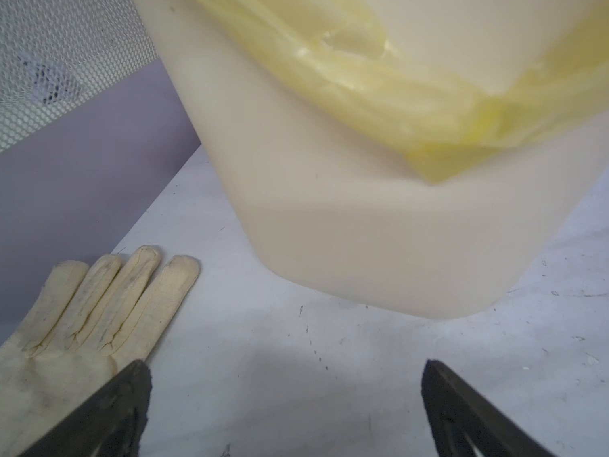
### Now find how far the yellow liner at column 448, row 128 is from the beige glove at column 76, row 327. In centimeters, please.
around 25.9 centimetres

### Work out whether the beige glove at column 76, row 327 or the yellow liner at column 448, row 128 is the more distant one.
the beige glove

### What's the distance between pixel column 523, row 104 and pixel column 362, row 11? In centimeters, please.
around 4.2 centimetres

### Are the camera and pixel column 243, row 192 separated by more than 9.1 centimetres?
yes

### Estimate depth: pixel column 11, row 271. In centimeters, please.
around 22.0 centimetres

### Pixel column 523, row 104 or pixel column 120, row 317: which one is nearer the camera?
pixel column 523, row 104

